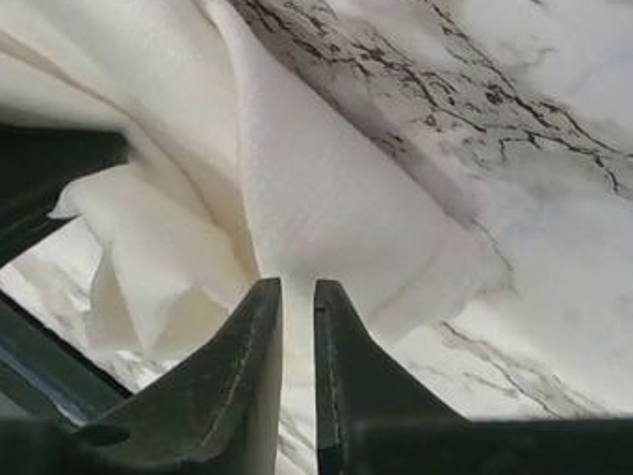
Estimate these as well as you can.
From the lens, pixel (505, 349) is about nineteen centimetres away.
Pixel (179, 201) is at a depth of twenty centimetres.
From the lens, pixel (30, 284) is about thirty-four centimetres away.
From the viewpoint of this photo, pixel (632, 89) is thirteen centimetres away.
